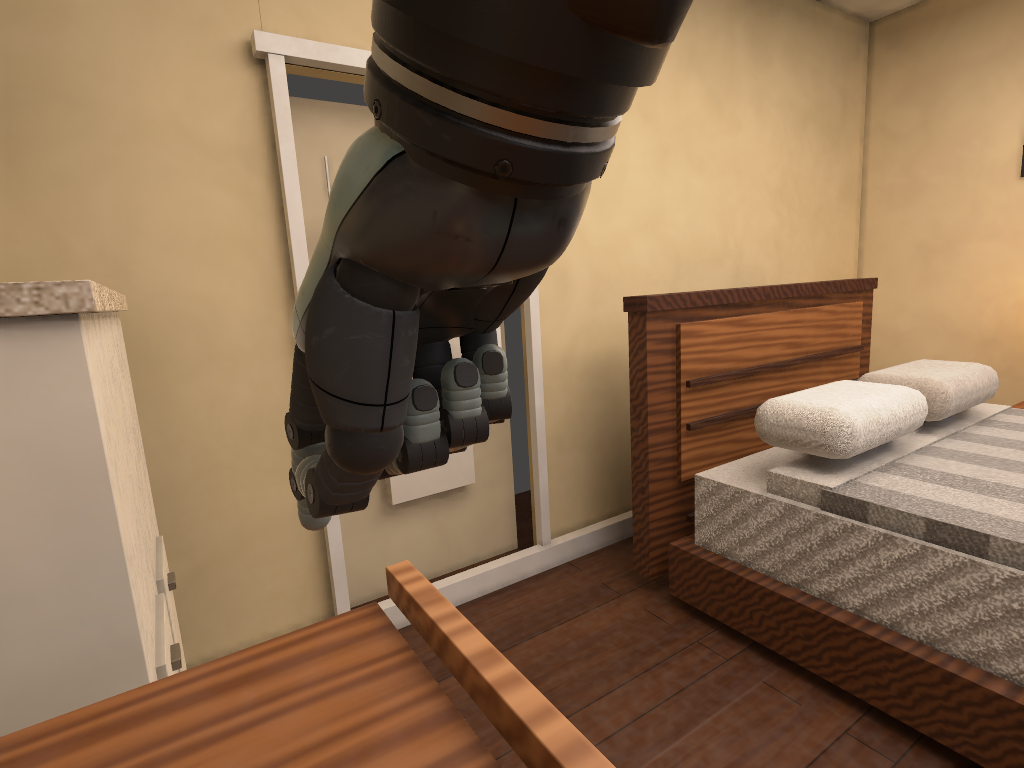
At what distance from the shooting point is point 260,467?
1926 millimetres

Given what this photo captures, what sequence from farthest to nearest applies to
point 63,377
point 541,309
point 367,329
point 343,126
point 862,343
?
point 862,343, point 541,309, point 343,126, point 63,377, point 367,329

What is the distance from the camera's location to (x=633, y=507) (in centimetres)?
231.7

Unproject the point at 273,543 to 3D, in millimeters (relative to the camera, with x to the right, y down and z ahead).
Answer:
(-864, 577, 1979)

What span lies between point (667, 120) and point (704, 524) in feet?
6.600

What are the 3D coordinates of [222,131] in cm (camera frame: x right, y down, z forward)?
(-92.7, -80.8, 175.0)

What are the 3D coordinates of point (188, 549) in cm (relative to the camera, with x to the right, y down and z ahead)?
(-108.4, 55.5, 183.2)

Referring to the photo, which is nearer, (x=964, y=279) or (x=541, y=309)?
(x=541, y=309)

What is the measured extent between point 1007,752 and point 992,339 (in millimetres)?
2964

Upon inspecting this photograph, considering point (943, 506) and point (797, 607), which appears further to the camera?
point (797, 607)

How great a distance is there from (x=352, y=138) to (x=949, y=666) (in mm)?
2532

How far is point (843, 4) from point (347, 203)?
456.8 centimetres

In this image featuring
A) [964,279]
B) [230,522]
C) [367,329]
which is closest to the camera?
[367,329]

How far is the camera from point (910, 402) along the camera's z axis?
192.0 cm

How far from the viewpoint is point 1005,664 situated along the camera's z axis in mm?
1368

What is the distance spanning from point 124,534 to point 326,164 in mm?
1661

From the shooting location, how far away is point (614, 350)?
9.112 ft

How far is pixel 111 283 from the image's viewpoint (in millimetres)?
1640

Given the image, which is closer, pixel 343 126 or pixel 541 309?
pixel 343 126

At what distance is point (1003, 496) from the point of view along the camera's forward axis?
1589 millimetres

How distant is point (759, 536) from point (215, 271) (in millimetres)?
2047

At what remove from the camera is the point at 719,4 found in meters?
2.905

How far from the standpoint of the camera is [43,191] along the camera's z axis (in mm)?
1534
